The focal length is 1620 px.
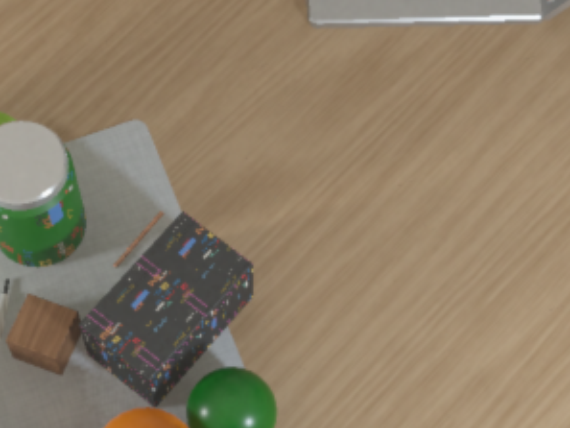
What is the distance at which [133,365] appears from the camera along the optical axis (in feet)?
4.005

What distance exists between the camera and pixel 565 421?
128.3 centimetres

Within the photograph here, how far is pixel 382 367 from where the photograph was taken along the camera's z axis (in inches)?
51.16

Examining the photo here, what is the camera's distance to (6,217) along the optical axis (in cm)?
123.7

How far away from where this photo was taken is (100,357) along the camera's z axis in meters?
1.274

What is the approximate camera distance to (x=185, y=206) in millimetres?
1355
